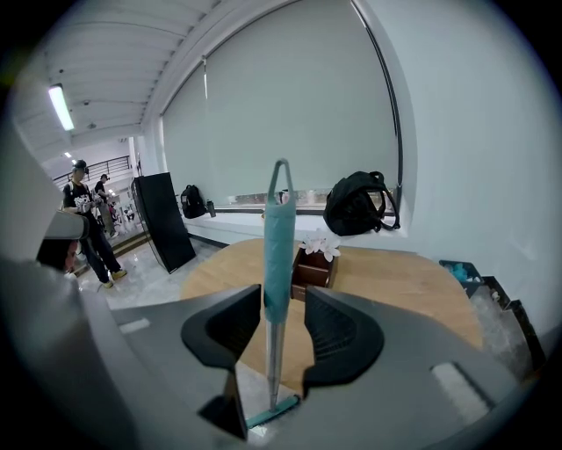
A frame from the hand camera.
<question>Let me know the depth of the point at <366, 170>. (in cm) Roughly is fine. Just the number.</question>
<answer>78</answer>
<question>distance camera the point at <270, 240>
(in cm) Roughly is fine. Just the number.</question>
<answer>9</answer>
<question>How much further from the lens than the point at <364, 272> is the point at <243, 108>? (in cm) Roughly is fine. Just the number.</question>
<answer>59</answer>
